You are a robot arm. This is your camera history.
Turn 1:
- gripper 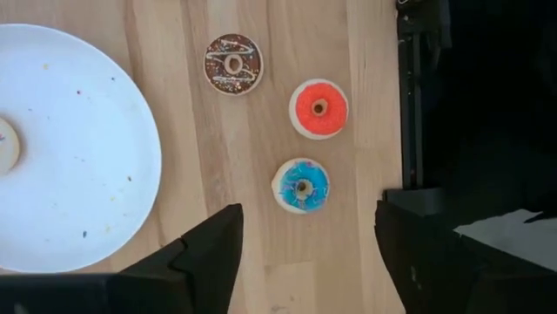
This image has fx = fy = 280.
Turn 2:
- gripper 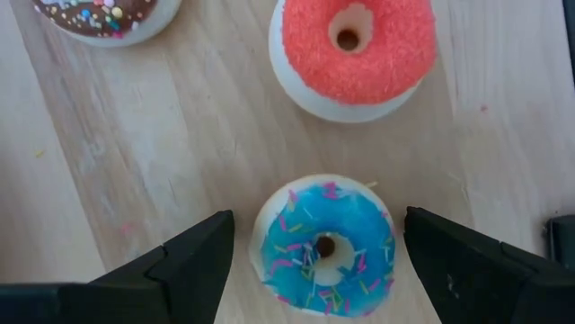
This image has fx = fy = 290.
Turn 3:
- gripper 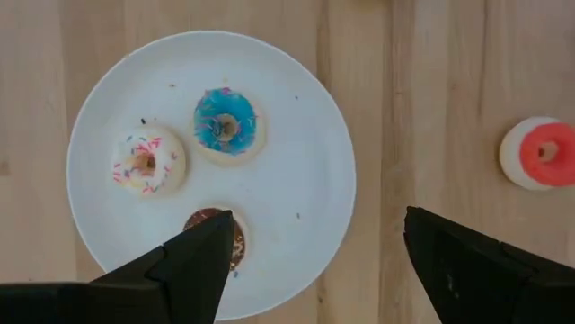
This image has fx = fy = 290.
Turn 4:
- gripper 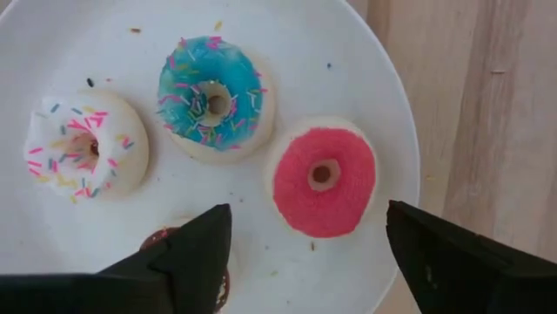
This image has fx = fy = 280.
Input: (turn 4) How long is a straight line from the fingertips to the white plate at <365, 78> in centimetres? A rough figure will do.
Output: 6 centimeters in a straight line.
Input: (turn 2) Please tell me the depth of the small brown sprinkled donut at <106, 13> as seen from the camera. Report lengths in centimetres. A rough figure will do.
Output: About 8 centimeters.
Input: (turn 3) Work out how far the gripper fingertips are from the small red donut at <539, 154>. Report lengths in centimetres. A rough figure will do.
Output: 18 centimeters, roughly.
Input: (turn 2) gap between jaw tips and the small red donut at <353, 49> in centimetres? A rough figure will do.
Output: That's about 6 centimeters.
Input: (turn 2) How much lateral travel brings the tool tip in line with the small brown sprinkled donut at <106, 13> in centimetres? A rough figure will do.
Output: Probably 6 centimeters left.
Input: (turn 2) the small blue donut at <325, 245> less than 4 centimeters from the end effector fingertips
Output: yes
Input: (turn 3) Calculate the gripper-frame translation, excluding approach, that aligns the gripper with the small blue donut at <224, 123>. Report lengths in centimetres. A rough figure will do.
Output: The move is 5 centimeters left and 1 centimeter up.
